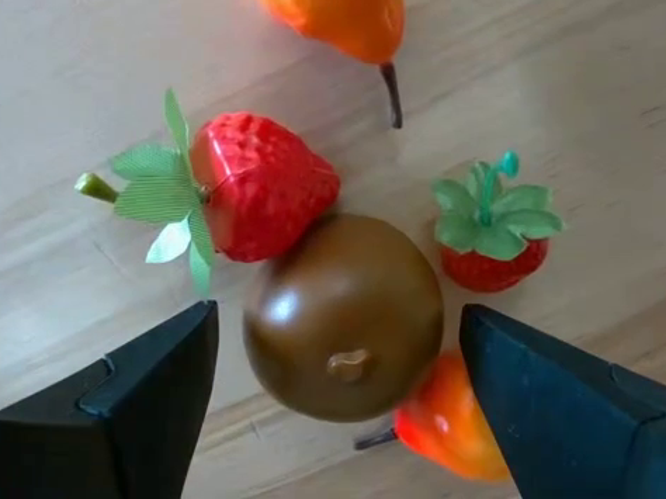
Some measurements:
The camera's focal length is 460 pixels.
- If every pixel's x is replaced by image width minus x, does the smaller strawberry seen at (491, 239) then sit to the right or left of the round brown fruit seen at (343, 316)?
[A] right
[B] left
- B
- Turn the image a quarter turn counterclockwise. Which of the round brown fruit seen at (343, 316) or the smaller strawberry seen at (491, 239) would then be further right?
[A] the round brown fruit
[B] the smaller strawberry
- A
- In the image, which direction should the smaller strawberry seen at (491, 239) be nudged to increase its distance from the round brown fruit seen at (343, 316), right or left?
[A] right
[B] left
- A
